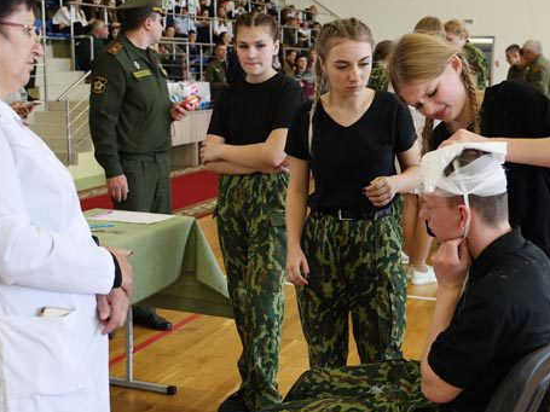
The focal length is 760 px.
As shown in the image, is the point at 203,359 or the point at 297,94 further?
the point at 203,359

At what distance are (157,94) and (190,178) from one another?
16.5 ft

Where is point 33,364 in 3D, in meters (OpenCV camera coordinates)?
(-0.45, 0.29, 1.42)

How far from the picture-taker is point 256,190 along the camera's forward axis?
2.73 meters

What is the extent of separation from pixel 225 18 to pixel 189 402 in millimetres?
11389

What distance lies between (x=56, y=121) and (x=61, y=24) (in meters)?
1.96

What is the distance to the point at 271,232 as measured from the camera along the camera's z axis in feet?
8.97

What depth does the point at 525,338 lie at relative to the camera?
1.52 metres

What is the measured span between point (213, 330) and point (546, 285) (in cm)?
259

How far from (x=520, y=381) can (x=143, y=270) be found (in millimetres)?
1549

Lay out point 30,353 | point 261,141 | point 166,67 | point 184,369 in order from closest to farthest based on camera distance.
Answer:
1. point 30,353
2. point 261,141
3. point 184,369
4. point 166,67

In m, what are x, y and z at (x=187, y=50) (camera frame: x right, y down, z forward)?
(-1.36, -2.44, 11.82)

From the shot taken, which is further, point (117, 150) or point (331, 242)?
point (117, 150)

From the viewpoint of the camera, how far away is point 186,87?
390cm

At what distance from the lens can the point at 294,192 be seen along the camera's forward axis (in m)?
2.41

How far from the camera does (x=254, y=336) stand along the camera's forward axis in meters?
2.79

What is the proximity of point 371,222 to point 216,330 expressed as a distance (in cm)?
188

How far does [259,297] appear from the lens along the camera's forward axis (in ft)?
8.99

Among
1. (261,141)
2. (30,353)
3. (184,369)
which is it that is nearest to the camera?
(30,353)

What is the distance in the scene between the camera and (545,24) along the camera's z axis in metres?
16.6

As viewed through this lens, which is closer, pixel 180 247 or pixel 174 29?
pixel 180 247

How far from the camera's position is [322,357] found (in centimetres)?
241

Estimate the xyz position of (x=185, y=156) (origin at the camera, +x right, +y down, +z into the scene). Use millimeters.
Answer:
(-1146, -636, 9711)
